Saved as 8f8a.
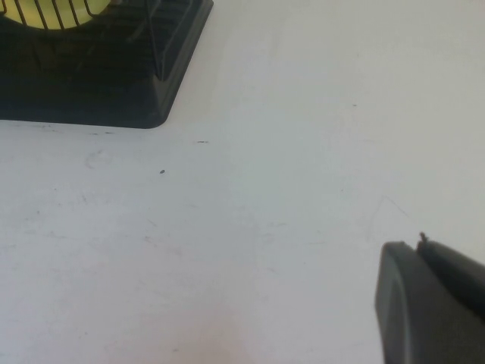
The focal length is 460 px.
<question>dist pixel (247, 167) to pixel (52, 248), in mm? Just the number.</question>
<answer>148</answer>
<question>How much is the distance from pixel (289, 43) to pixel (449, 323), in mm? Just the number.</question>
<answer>477</answer>
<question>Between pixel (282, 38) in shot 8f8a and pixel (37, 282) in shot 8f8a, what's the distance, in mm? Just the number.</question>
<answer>380</answer>
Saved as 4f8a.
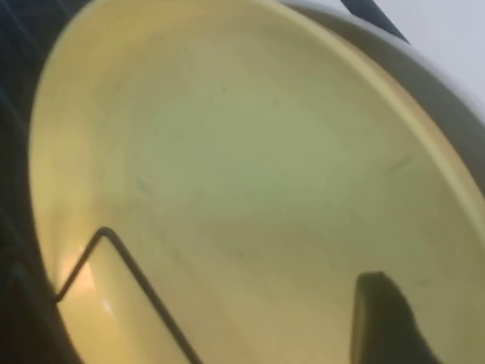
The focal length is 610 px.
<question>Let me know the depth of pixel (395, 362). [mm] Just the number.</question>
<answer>80</answer>
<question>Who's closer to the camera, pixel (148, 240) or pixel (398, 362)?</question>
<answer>pixel (398, 362)</answer>
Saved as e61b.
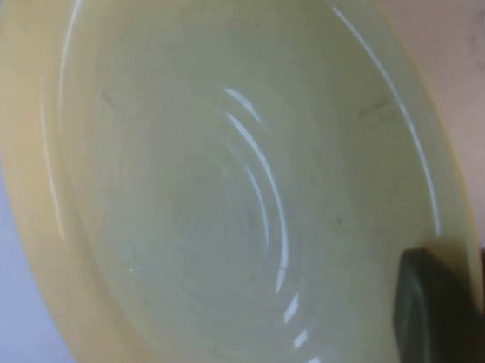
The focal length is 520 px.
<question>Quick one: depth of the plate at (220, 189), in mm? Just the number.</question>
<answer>174</answer>
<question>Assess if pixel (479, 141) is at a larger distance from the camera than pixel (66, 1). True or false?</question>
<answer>false</answer>
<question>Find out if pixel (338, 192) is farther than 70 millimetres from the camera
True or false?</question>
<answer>true</answer>
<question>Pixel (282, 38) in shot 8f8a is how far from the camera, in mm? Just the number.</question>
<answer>526</answer>
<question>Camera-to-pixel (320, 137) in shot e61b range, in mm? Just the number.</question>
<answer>154</answer>
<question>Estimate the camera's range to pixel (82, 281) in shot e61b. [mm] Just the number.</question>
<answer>218</answer>
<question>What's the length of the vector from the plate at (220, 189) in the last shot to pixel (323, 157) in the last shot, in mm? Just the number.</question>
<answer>38</answer>
